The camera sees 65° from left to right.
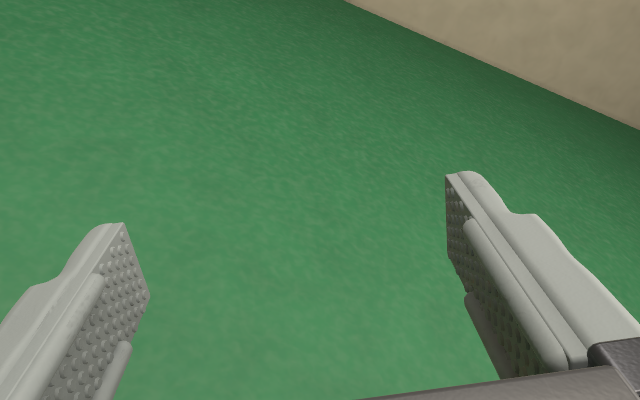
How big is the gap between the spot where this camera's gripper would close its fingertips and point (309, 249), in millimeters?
2106

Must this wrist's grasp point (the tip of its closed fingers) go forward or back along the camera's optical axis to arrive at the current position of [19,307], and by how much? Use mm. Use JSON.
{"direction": "back", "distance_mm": 40}

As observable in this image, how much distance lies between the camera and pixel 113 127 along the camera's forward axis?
7.721 ft

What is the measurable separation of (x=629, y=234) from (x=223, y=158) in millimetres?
3233

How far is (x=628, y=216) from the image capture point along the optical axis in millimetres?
4162

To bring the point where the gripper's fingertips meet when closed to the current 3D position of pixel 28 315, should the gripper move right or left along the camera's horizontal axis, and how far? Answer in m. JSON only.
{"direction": "left", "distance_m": 0.055}

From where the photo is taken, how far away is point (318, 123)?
3215mm

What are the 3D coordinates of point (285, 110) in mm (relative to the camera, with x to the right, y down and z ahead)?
(-220, -570, 3170)

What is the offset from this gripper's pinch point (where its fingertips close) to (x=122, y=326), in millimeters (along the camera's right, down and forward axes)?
(-45, 23, -16)

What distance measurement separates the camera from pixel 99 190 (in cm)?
201.3

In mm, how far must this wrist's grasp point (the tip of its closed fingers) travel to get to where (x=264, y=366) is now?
1653

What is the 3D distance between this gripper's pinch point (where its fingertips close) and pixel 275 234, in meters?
2.095

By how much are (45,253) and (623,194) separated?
183.86 inches

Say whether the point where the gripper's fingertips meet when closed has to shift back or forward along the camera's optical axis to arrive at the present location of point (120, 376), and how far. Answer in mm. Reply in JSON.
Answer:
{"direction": "back", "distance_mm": 28}

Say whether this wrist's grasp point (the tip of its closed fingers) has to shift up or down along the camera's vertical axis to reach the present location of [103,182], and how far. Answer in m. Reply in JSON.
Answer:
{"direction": "up", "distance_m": 0.084}

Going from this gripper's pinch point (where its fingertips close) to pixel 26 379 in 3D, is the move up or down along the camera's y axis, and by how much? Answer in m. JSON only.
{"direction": "down", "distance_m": 0.022}

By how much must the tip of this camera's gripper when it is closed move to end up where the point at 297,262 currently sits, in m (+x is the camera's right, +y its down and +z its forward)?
(-0.088, 0.259, 2.000)

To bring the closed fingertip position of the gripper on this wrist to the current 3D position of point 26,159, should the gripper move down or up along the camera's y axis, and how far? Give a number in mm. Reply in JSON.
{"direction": "up", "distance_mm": 173}

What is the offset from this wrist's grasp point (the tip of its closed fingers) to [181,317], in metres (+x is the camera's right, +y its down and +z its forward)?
(-0.468, 0.393, 1.563)

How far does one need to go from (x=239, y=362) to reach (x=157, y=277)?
0.434 m
